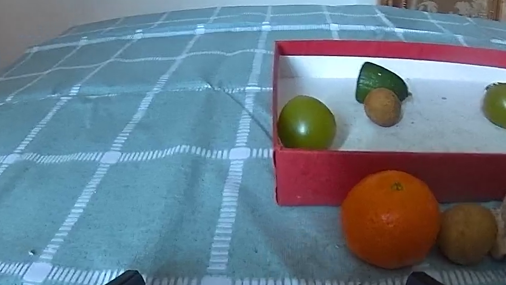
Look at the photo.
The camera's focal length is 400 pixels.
**Grasp planning: width of the large orange at column 391, row 217 in cm?**
4.2 centimetres

**How far is the red box at column 443, row 119 to the large orange at column 391, row 217 in cm?**
16.1 centimetres

